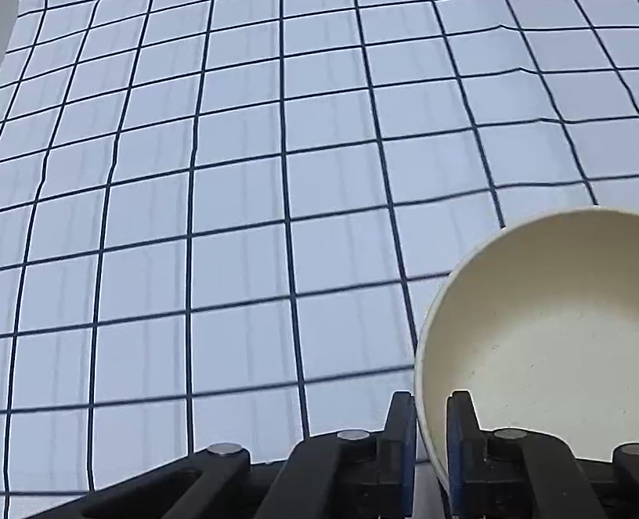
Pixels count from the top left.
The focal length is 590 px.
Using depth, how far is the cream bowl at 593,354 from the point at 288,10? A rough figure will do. 28 cm
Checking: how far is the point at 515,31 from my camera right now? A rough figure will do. 32 cm
